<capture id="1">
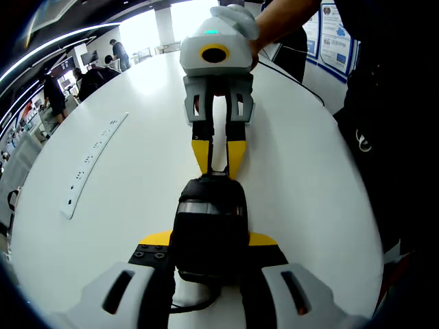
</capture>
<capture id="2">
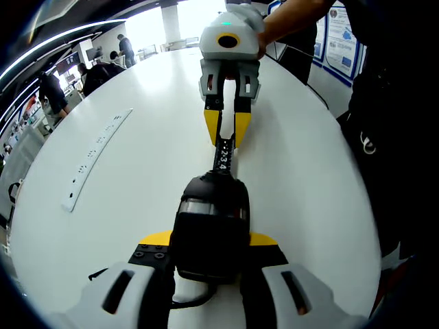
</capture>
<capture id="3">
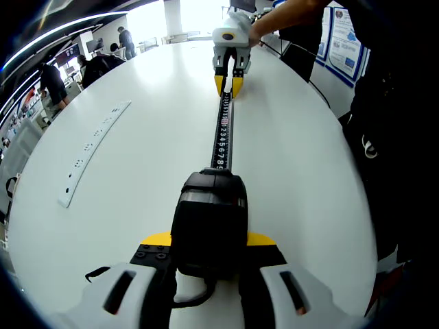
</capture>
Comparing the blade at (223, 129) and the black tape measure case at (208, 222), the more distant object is the blade.
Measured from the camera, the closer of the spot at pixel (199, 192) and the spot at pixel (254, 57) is the spot at pixel (199, 192).
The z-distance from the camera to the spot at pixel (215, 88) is 33.0 centimetres.
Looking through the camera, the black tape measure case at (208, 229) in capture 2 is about 7.8 centimetres away.
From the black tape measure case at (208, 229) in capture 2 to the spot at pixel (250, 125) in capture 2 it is 22.2 centimetres.
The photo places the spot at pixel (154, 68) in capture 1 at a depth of 67.6 centimetres.
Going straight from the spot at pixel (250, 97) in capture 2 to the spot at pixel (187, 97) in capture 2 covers 22.0 centimetres.
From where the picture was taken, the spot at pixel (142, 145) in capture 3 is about 21.6 centimetres away.
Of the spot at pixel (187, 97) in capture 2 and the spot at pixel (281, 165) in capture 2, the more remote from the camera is the spot at pixel (187, 97) in capture 2.
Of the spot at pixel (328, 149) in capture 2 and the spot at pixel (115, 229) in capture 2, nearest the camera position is the spot at pixel (115, 229) in capture 2.
